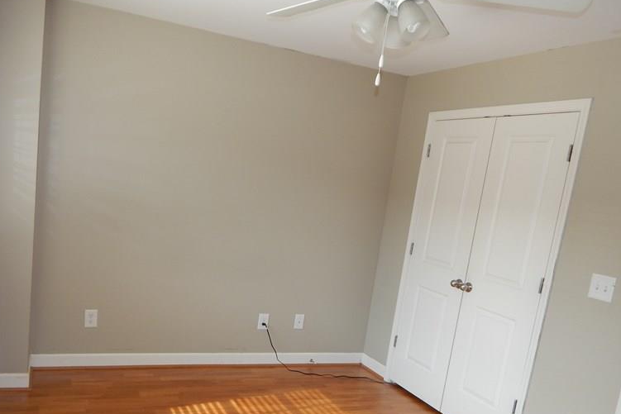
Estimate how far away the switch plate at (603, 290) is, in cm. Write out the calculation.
Edges: (604, 275), (599, 301)
Physical size ≈ 13.6 cm
Size in the image = sqrt((604 - 599)^2 + (301 - 275)^2) = 26 px
Focal length ≈ 540 px
Distance from the camera = focal length * physical size / size in the image = 540 * 13.6 / 26 = 282.5 cm
